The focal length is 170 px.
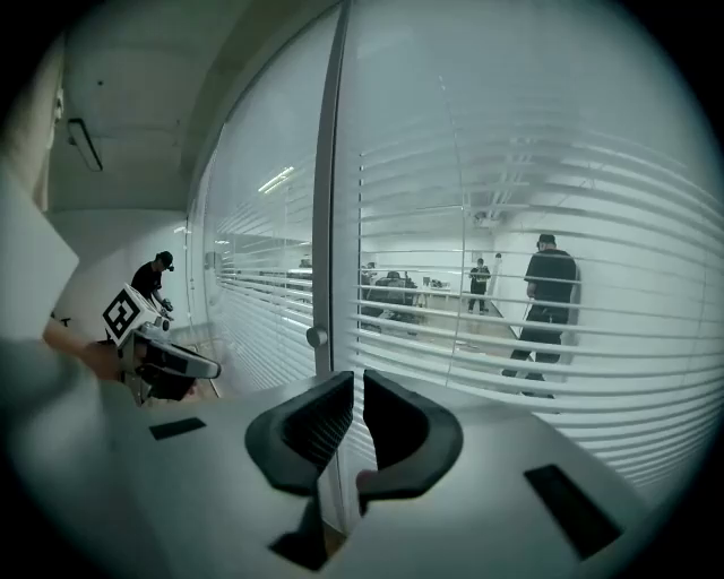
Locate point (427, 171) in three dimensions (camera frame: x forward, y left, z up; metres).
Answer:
(0.162, -0.075, 0.129)

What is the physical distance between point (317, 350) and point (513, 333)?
0.257 meters

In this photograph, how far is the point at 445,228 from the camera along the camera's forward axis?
0.160m

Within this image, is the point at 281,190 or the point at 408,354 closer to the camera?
the point at 408,354

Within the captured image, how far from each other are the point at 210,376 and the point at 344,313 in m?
0.225

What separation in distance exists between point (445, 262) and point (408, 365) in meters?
0.127

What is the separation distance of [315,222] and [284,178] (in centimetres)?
19.5

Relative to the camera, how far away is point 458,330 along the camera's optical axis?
16.1 cm

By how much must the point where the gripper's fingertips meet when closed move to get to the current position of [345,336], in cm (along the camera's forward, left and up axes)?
(12.8, 1.3, -1.7)

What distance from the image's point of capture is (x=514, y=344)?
5.07 inches

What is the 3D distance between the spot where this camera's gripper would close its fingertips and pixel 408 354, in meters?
0.112

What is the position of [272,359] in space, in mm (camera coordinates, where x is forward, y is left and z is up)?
(406, 234, -193)

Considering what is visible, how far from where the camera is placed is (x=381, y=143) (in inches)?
7.30

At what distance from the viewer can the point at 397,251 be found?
0.191 m

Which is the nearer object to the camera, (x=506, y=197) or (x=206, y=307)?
(x=506, y=197)

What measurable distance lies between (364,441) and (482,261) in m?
0.326

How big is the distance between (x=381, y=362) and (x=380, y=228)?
0.558ft

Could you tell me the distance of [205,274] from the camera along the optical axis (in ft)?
2.907

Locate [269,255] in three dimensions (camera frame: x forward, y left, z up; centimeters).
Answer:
(37.0, 21.1, 7.4)

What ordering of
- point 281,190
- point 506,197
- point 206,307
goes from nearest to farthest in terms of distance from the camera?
1. point 506,197
2. point 281,190
3. point 206,307

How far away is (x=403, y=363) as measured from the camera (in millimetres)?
196

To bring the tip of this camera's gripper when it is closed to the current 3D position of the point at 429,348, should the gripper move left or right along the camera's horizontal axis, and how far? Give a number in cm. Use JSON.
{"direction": "right", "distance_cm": 8.6}

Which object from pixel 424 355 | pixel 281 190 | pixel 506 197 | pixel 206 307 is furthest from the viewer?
pixel 206 307

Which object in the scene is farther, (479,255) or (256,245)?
(256,245)

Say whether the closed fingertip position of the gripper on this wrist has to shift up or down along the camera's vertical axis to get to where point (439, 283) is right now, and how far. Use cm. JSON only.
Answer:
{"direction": "up", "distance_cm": 5.7}

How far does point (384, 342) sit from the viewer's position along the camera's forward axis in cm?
21.0

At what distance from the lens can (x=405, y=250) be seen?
0.186 m
